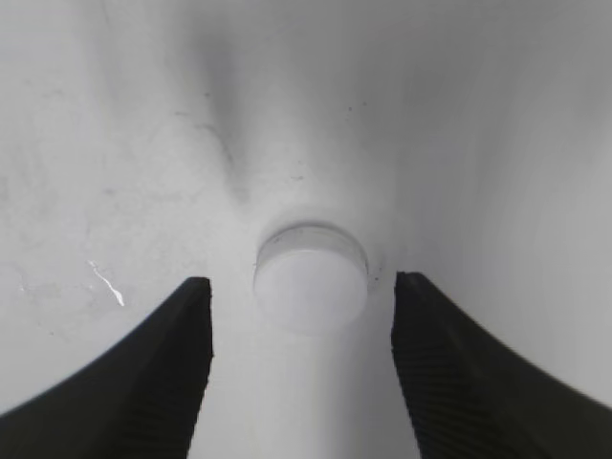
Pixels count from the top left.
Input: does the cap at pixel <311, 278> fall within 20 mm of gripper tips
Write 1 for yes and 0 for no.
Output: 0
